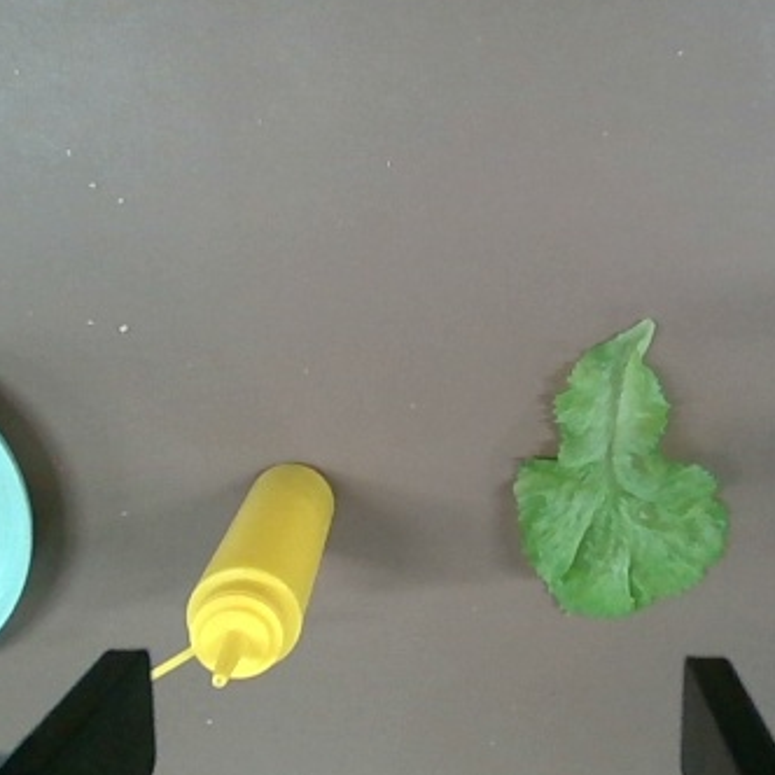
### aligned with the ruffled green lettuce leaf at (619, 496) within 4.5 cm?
No

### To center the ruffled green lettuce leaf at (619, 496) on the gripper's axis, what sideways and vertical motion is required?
8.7 cm right, 6.1 cm down

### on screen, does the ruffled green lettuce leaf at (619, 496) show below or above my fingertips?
Above

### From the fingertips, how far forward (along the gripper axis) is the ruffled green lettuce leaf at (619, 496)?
32.9 cm

